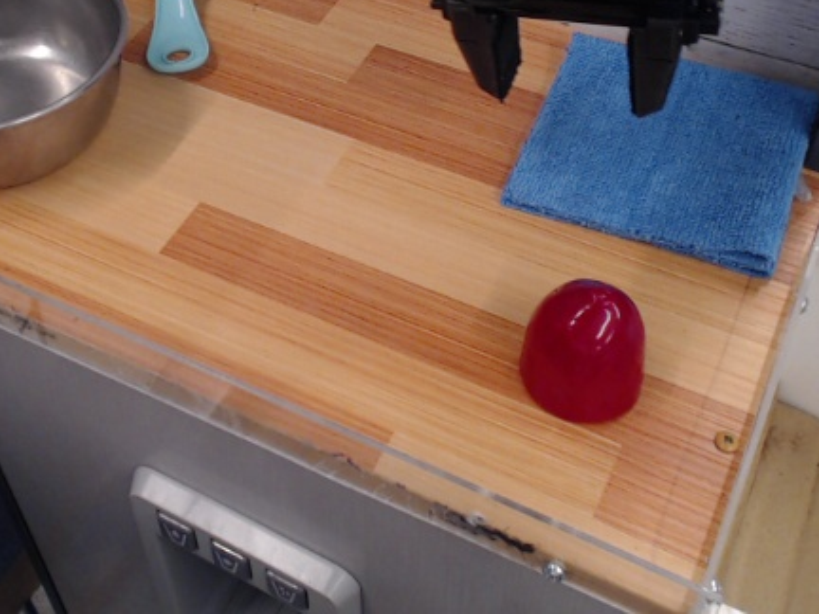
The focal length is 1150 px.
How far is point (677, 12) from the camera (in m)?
0.380
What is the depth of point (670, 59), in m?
0.391
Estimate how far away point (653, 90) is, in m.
0.407
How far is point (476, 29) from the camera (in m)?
0.414
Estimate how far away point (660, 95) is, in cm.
40.9
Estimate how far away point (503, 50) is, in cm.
43.3
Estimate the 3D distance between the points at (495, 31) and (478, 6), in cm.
1.7
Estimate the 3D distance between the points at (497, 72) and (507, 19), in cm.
2.0
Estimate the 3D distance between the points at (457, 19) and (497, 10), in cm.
1.5
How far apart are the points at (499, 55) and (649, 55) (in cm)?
5.9
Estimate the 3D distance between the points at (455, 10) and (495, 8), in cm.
1.4
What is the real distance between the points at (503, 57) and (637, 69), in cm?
5.4
